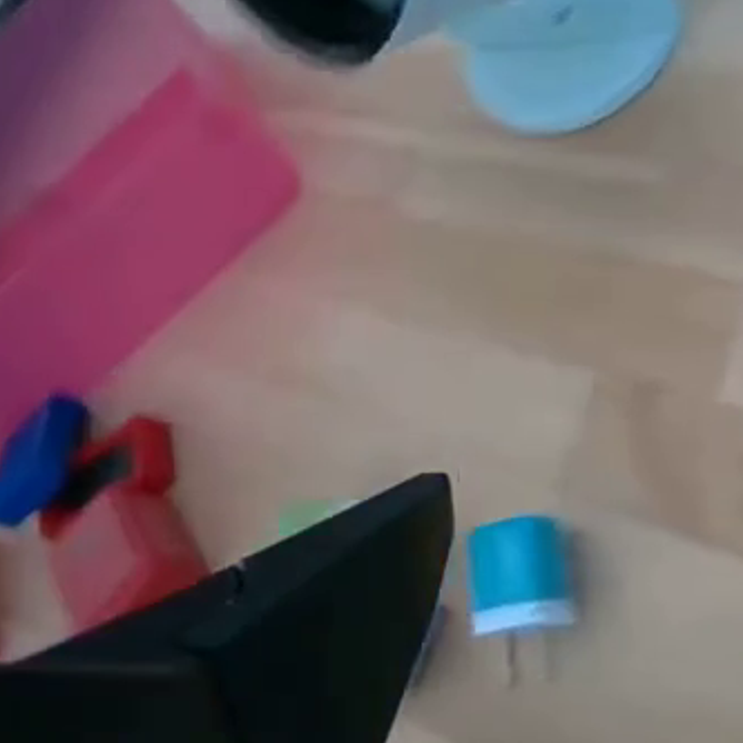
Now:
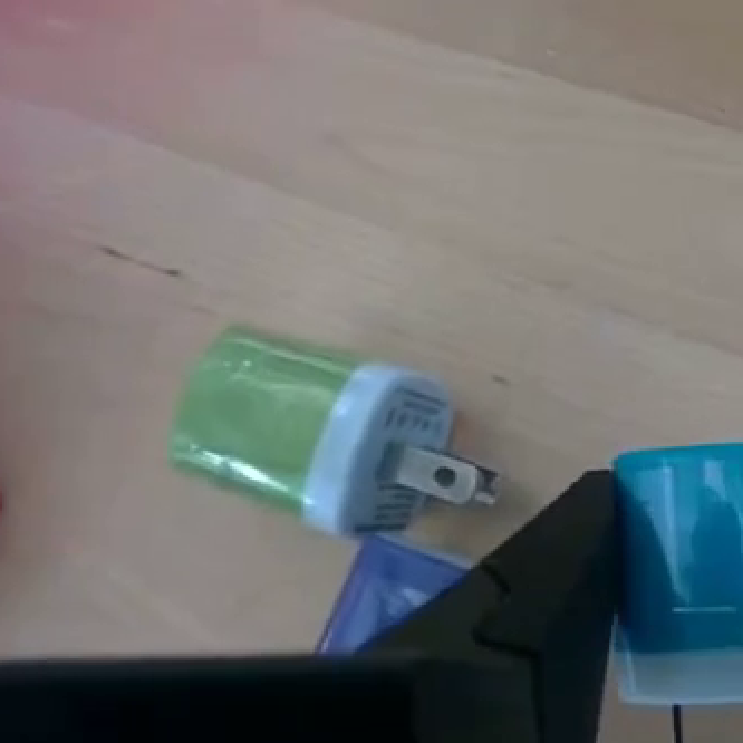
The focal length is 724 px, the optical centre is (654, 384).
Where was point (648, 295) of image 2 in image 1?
[491, 450]
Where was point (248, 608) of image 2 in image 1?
hidden
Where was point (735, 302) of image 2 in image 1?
[531, 451]
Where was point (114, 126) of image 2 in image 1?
[256, 377]
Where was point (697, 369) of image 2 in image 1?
[511, 488]
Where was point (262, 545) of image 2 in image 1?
hidden
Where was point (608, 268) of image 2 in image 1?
[474, 437]
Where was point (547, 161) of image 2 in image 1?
[448, 380]
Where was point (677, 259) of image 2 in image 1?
[505, 430]
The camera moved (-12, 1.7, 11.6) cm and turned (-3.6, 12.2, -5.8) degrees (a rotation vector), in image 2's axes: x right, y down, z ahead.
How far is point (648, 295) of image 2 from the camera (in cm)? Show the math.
In image 1: (491, 450)
Lens distortion: small
Without the rotation = (491, 450) rotated by (3.6, -12.2, 5.8) degrees = (315, 381)
Parallax in x = 315 - 648 = -333 px
Pixels from centre = 315 - 654 = -339 px
Depth = (focal length · move right - pixels from centre · move ahead) / parallax = (724 · (-12) - (-339) · 11.6) / (-333) = (-8688 - (-3932.4)) / (-333) = -4755.6 / (-333) = 14.3 cm
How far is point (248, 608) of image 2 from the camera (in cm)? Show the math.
In image 1: hidden, so can't triangulate
Estimated depth ≈ 13.4 cm
